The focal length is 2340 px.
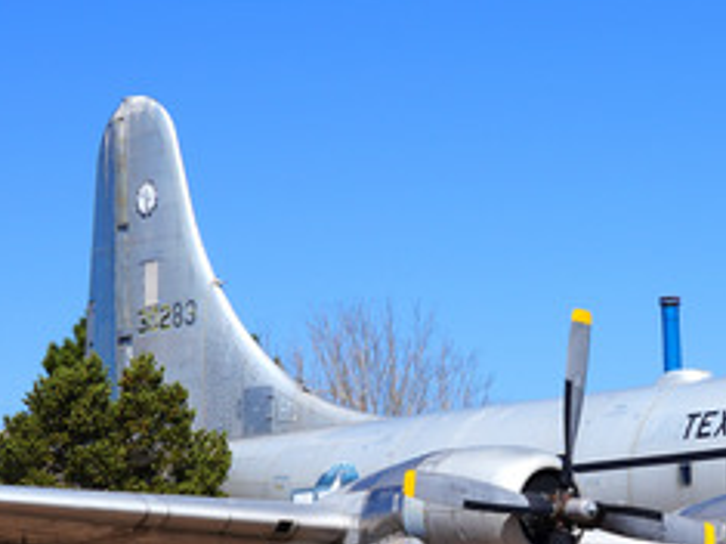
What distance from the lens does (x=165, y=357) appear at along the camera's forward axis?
4269 cm

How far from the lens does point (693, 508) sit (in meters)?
29.7

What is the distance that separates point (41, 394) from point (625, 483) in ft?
42.7

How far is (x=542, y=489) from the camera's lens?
2837 centimetres

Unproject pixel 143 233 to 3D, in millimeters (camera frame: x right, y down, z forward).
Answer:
(-3866, -665, 42860)

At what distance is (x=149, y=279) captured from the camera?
141 ft

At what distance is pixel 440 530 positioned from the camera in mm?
27258

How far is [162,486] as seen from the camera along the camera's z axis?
4038cm

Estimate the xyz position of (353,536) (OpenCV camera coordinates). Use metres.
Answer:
(-0.12, 3.24, 28.89)

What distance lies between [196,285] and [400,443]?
781 centimetres

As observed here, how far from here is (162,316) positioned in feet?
140

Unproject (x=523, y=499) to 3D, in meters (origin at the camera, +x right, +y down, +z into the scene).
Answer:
(1.85, 2.64, 27.18)

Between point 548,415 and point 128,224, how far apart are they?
12.0m

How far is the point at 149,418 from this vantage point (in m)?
40.7

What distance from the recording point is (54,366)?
4142cm
